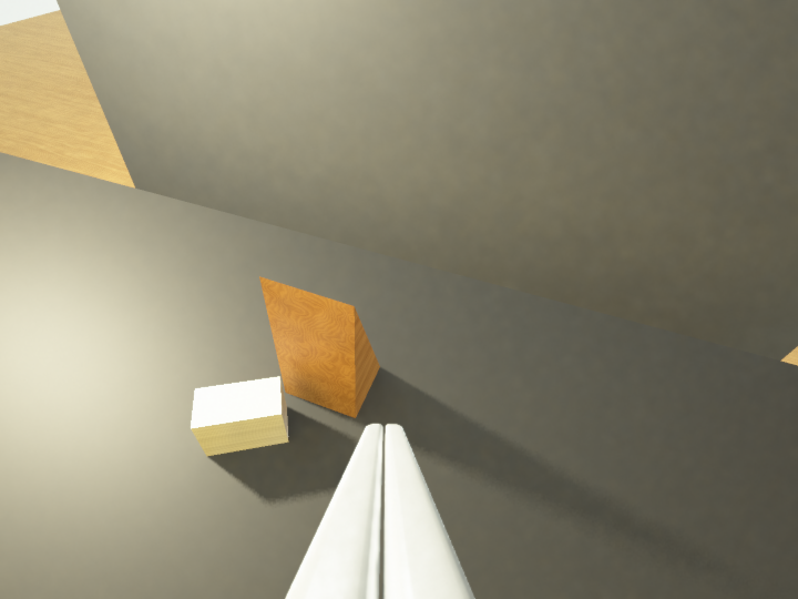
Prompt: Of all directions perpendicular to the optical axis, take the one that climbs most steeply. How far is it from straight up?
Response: 46°

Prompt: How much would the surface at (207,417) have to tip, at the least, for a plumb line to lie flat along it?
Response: 90°

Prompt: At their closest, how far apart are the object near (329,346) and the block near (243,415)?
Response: 1.4 centimeters

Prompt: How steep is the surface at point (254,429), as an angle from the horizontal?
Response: 90°

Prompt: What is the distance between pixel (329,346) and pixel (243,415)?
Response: 10.0 centimeters

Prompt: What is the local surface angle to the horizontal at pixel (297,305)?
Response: 90°

